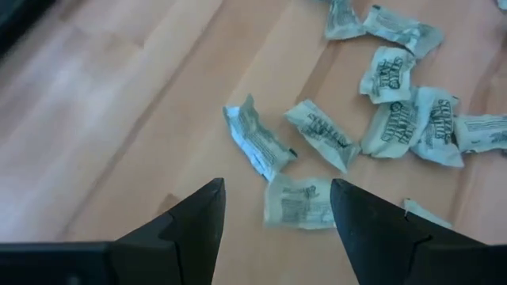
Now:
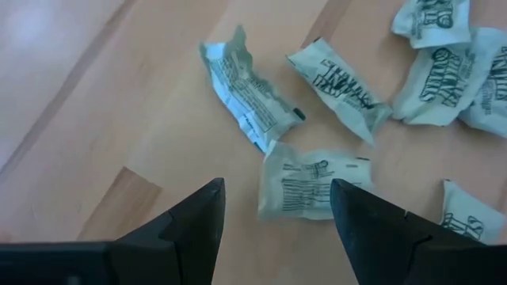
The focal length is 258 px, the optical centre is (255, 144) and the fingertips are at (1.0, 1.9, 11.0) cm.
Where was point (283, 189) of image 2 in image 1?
[282, 207]
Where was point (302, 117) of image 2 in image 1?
[295, 155]
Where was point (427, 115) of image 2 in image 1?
[387, 151]
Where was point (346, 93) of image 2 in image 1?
[326, 137]
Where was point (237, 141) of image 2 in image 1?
[248, 173]
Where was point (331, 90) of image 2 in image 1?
[315, 135]
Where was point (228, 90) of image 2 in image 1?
[242, 138]
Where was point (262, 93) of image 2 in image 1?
[266, 138]
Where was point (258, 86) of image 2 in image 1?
[263, 134]
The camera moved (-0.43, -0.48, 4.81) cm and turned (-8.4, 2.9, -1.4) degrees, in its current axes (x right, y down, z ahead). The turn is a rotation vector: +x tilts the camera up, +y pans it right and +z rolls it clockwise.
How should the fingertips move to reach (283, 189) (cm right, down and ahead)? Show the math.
Match in image 1: (282, 207)
Lens distortion: small
With the camera's turn undone = (282, 207) rotated by (8.4, -2.9, 1.4) degrees = (267, 168)
Shift in y = 168 - 189 = -21 px
Pixels from centre = 168 - 144 = 24 px
Depth = (focal length * move down - pixels from centre * move ahead) / shift = (258 * (-0.48) - 24 * 4.81) / (-21) = (-123.84 - 115.44) / (-21) = -239.28 / (-21) = 11.4 cm
Right of the camera = (x - centre x) * depth / focal length = (283 - 255) * 11.4 / 258 = 1.2 cm
Down from the camera = (y - centre y) * depth / focal length = (189 - 144) * 11.4 / 258 = 2.0 cm
Offset = (right, down, depth) - fingertips = (1.2, 2.0, 11.4) - (1.0, 1.9, 11.0) = (0.2, 0.1, 0.4) cm
Between the fingers? yes
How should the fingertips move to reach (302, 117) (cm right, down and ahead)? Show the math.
Match in image 1: (295, 155)
Lens distortion: small
With the camera's turn undone = (295, 155) rotated by (8.4, -2.9, 1.4) degrees = (282, 118)
Shift in x = 282 - 302 = -20 px
Pixels from centre = 282 - 255 = 27 px
Depth = (focal length * move right - pixels from centre * move ahead) / shift = (258 * (-0.43) - 27 * 4.81) / (-20) = (-110.94 - 129.87) / (-20) = -240.81 / (-20) = 12.0 cm
Right of the camera = (x - centre x) * depth / focal length = (302 - 255) * 12.0 / 258 = 2.2 cm
Down from the camera = (y - centre y) * depth / focal length = (117 - 144) * 12.0 / 258 = -1.3 cm
Offset = (right, down, depth) - fingertips = (2.2, -1.3, 12.0) - (1.0, 1.9, 11.0) = (1.2, -3.2, 1.0) cm
Between the fingers? no
